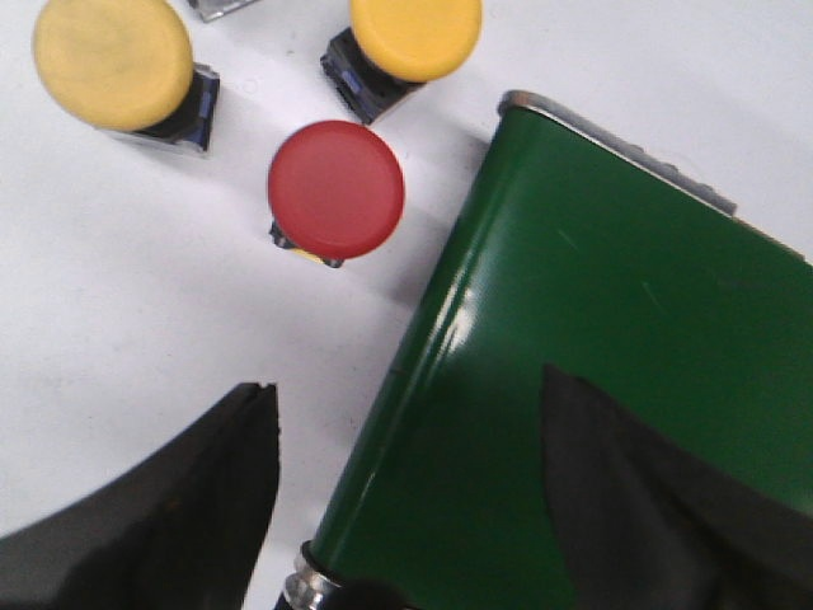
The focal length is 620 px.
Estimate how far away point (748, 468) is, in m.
0.21
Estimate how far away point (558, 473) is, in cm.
11.0
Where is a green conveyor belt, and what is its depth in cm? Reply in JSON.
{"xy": [610, 357], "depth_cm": 19.9}
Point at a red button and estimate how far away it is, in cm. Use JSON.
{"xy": [337, 189], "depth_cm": 17.3}
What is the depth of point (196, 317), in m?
0.24
